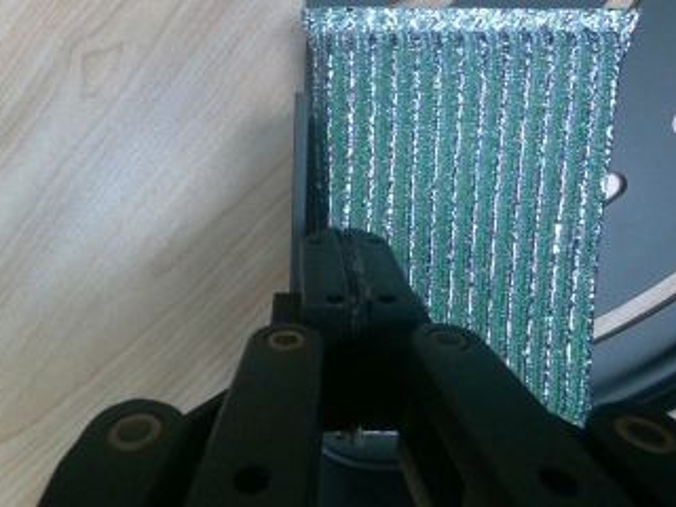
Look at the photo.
1. Taking depth into account, what's the distance between the spot at (651, 77) and the spot at (216, 263)? I need it in m. Round it. Leave out the unit.
0.15
2. Range to the spot at (55, 142)? I need it in m. Round it. Leave out the unit.
0.14
3. Compute the depth of the spot at (651, 77) in camera coordinates. I need it in m. Round it. Leave out the unit.
0.15
4. What distance separates the spot at (651, 275) from the camera? I need it in m. Round it. Leave out the unit.
0.16
5. i need the depth for the spot at (22, 36)
I need it in m. Round it. Leave out the unit.
0.14
